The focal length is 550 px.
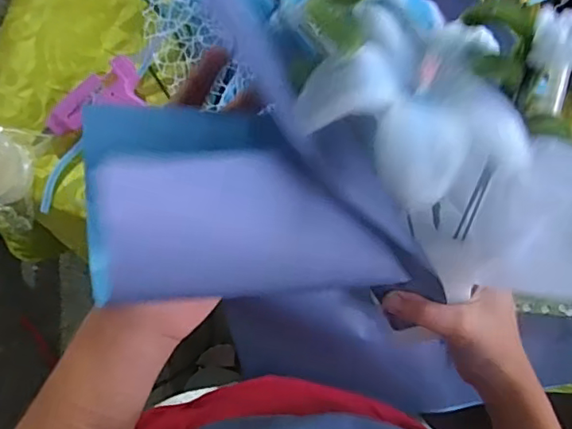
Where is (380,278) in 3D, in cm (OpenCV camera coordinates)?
(5.6, 3.7, 31.0)

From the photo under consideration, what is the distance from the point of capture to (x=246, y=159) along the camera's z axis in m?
0.25

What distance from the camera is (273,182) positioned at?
259 millimetres

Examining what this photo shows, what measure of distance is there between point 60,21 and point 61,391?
428 mm

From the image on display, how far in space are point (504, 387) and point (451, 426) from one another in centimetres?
28.9

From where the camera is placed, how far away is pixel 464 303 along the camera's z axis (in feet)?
1.18

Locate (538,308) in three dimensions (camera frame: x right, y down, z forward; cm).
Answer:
(27.2, 10.1, 55.7)

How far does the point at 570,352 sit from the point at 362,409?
0.902 feet

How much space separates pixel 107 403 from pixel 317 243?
0.14 m

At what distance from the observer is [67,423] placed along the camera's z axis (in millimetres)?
297

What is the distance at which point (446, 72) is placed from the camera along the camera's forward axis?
0.856 ft

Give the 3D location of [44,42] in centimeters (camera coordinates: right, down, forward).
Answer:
(-23.8, -16.9, 59.6)

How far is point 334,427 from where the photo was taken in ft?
1.07

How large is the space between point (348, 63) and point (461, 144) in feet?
0.20

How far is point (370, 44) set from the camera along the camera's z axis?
0.839 ft

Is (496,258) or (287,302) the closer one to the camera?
(496,258)

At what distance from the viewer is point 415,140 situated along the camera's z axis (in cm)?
23.7

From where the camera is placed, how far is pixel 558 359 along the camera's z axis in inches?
22.89

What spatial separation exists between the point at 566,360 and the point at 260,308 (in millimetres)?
347
